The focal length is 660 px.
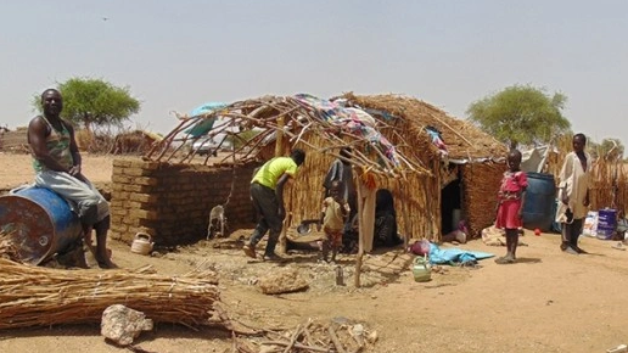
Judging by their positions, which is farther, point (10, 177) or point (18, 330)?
point (10, 177)

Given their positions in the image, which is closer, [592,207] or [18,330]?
[18,330]

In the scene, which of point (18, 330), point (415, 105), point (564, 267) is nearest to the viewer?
point (18, 330)

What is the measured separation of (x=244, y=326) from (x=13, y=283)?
1.72m

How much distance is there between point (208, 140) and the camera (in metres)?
9.63

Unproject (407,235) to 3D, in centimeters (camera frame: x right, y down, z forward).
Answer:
(131, 83, 915)

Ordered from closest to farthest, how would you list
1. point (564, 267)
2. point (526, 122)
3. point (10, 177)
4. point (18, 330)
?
point (18, 330)
point (564, 267)
point (10, 177)
point (526, 122)

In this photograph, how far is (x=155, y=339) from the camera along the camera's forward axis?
191 inches

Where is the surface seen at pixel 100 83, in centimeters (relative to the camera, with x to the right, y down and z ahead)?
(-1189, -518, 3811)

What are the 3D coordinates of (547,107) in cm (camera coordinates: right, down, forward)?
(1188, -352, 3305)

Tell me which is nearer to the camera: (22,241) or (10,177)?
(22,241)

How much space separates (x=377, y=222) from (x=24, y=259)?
17.6 ft

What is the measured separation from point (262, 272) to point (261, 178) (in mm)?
1195

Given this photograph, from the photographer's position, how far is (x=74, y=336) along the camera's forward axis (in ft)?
15.6

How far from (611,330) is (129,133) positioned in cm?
2516

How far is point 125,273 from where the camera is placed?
193 inches

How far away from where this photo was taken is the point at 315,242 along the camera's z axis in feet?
32.7

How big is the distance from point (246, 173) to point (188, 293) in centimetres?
615

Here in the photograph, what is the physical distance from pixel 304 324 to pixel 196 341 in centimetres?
88

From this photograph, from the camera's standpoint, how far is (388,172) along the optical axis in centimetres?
793

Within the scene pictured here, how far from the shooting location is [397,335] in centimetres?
548

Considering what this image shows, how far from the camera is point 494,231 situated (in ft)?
35.2

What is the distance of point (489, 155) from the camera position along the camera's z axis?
431 inches
